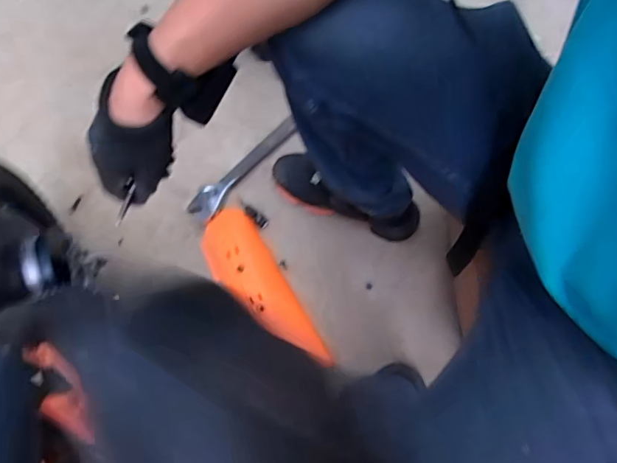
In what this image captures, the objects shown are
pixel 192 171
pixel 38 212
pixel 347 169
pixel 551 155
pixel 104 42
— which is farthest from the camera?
pixel 104 42

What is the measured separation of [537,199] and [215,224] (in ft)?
1.892

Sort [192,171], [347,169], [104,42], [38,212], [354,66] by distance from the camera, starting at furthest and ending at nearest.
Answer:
[104,42]
[192,171]
[38,212]
[347,169]
[354,66]

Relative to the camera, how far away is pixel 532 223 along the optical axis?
0.377 meters

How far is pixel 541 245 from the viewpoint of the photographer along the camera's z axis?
37.2cm

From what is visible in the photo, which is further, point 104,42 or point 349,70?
point 104,42

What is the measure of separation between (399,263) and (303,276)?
17.1 cm

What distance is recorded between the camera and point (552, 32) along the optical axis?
90.2 cm

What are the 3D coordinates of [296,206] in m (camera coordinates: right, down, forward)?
(-0.021, -0.046, 0.837)

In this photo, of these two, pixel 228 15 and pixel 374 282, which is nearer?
pixel 228 15

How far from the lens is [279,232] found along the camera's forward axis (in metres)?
0.832

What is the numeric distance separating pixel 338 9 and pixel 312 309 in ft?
1.625

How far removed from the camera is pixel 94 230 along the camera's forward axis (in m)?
0.845

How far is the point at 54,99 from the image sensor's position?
3.210ft

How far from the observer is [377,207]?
26.45 inches

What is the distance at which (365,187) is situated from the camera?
0.623 metres

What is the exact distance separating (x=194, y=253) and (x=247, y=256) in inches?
4.04

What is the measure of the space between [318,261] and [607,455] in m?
0.530

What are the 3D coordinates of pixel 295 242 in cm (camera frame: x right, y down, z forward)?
(-2.3, 2.0, 82.0)

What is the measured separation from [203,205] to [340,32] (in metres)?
0.539

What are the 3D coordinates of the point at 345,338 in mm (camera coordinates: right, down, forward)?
(62, 178, 744)

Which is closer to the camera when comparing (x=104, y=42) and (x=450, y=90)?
(x=450, y=90)

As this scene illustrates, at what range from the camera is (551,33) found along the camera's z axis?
904 millimetres
